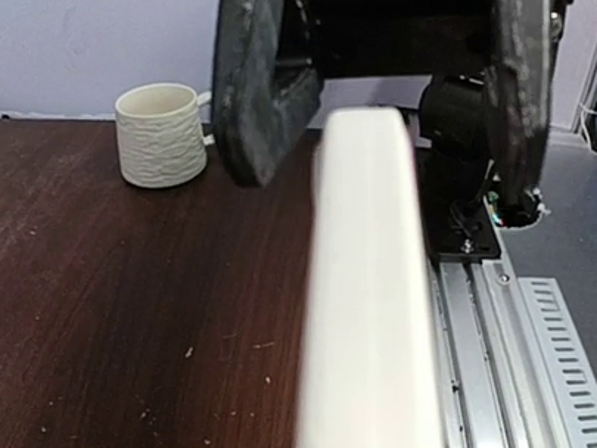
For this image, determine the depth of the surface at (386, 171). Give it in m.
About 0.060 metres.
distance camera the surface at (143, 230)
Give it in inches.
That's 18.7 inches.
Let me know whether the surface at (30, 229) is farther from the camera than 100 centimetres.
no
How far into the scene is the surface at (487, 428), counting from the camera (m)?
Its depth is about 0.303 metres.
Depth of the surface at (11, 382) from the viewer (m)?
Approximately 0.328 metres.
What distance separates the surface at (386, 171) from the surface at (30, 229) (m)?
They're about 0.505 metres apart.
